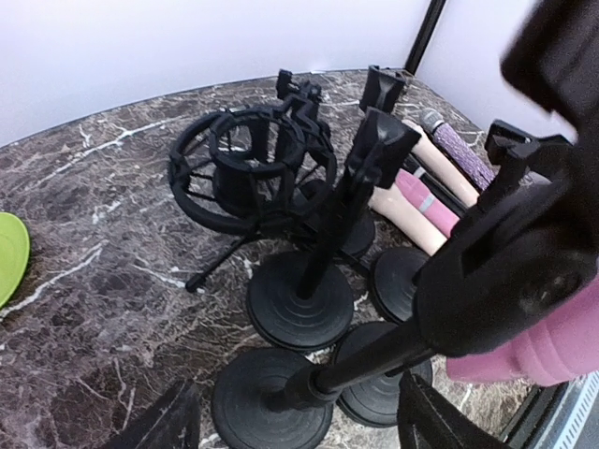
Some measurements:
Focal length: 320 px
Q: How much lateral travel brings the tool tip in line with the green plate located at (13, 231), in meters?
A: 0.343 meters to the left
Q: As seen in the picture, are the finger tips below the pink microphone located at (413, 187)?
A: yes
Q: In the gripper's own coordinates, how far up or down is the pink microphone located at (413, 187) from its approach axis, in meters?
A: 0.035 meters down
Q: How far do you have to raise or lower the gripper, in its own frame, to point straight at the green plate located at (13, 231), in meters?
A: 0.037 meters down
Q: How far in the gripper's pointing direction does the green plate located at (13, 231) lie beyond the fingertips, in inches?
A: 7.8 inches
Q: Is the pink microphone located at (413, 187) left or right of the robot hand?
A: right
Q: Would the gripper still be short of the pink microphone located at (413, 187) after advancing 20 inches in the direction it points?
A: no
